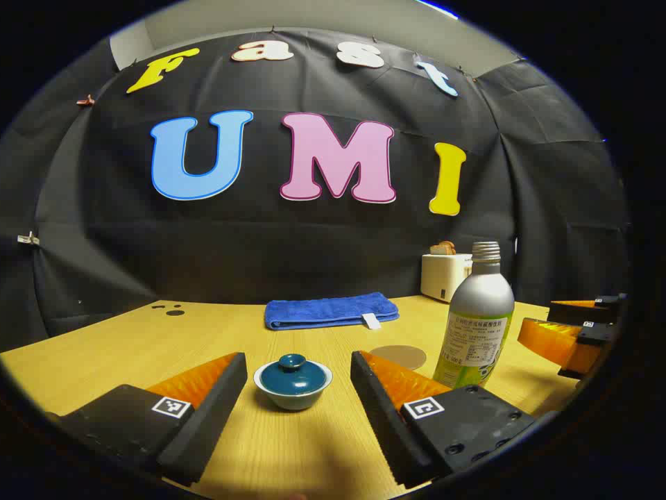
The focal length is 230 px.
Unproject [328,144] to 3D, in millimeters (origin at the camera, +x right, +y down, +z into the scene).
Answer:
(-3, -347, 582)

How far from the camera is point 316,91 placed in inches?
21.57

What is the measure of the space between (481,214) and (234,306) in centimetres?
99.7

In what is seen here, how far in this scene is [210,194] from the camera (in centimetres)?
52.2

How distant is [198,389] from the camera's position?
0.245 feet

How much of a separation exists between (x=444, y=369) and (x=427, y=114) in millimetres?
887

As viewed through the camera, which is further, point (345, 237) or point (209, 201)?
point (345, 237)

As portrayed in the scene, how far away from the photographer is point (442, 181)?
0.695 m

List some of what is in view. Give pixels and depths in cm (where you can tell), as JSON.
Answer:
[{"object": "bottle", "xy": [476, 326]}, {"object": "folded blue towel", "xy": [331, 310], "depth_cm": 54.2}, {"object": "table", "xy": [99, 347]}, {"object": "round coaster", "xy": [399, 357], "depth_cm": 29.5}, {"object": "teacup", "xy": [293, 389], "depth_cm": 16.0}, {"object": "white toaster", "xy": [445, 275], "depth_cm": 61.7}]

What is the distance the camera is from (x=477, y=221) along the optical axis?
0.758m

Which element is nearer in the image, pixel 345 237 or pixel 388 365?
pixel 388 365

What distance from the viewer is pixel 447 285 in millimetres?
606

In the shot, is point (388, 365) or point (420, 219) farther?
point (420, 219)

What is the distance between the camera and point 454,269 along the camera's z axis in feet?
1.928

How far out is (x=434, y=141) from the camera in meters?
0.662

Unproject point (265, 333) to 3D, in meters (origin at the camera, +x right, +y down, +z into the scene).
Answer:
(-0.139, 0.203, 0.426)

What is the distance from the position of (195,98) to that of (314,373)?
84.5 centimetres

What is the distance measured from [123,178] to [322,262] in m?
0.718
